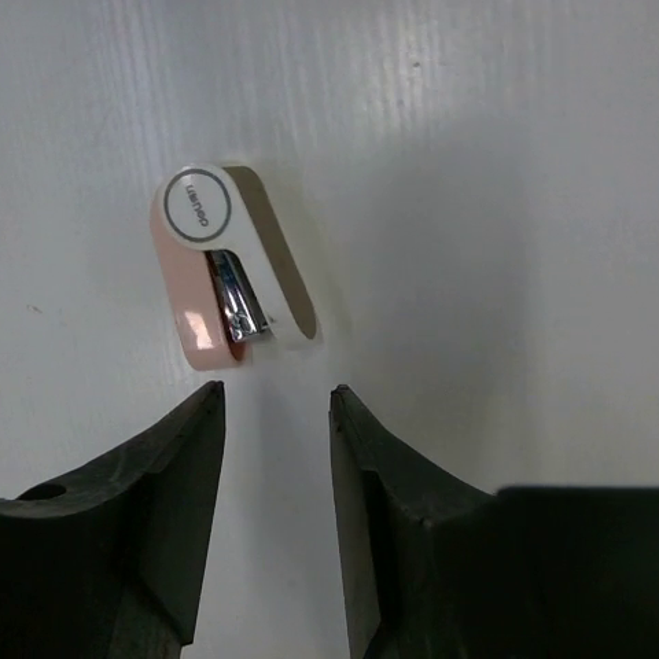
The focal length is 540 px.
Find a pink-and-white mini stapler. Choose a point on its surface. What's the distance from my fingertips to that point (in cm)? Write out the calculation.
Where the fingertips would meet: pixel (275, 395), depth ≈ 14.9 cm
Pink-and-white mini stapler: pixel (229, 282), depth ≈ 16.6 cm
Forward = object depth − fingertip depth = 16.6 − 14.9 = 1.7 cm
Right of the fingertips ≈ -1.5 cm
Down from the fingertips ≈ -3.2 cm
Straight-line distance = √(forward² + right² + down²) = √(1.7² + (-1.5)² + (-3.2)²) = 3.9 cm
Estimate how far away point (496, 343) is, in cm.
17.7
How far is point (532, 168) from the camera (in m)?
0.16
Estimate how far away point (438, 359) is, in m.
0.18
